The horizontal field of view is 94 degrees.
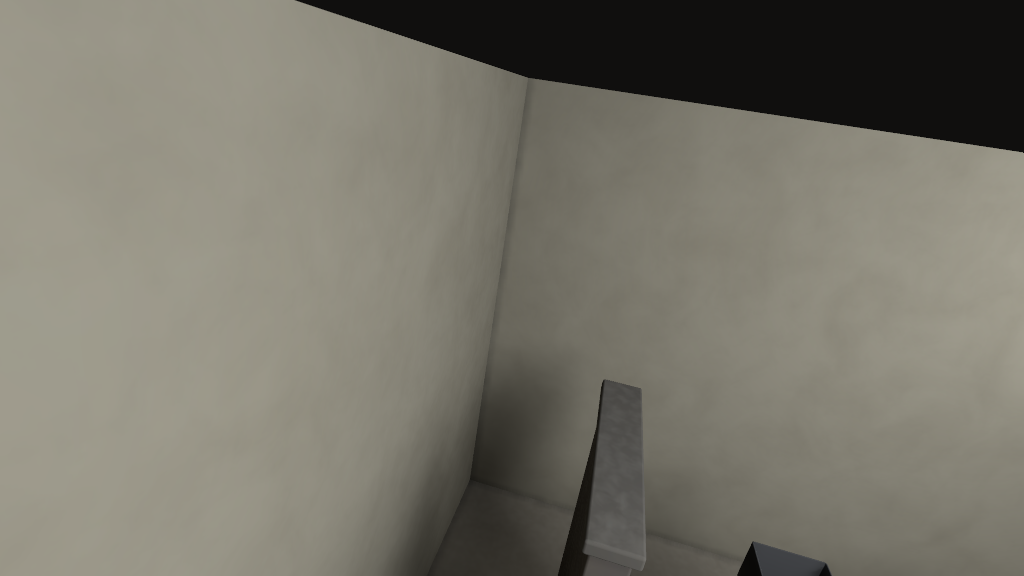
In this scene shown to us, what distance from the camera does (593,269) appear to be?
2514 millimetres

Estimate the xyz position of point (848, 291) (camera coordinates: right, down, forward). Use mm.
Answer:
(1593, 17, 2257)

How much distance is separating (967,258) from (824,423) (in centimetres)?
100.1

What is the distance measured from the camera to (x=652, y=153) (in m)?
2.26

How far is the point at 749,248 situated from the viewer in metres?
2.30

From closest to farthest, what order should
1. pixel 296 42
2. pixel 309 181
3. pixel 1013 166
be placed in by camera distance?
pixel 296 42, pixel 309 181, pixel 1013 166

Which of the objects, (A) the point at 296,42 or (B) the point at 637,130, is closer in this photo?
(A) the point at 296,42

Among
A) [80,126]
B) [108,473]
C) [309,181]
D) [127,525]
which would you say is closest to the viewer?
[80,126]

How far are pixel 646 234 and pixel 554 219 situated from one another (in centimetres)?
47.0

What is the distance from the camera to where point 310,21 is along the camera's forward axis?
753 mm

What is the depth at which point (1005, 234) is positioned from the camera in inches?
80.14

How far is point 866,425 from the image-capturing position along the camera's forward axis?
2452 millimetres

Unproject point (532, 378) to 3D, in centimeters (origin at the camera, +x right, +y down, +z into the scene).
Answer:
(12.2, 53.7, 282.6)

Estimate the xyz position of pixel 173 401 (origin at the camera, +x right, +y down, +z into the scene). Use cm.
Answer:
(-46.7, 15.7, 65.7)

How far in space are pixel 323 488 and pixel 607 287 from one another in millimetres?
1749

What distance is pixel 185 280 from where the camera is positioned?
0.63 meters

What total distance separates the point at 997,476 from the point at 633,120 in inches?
100.03

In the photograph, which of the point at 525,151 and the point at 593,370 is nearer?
the point at 525,151

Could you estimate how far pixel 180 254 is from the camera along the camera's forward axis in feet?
2.02

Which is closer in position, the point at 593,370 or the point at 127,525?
the point at 127,525

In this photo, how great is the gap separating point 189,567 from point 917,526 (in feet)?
11.02

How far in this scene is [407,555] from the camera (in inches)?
81.15

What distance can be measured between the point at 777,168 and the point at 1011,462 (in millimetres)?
1890
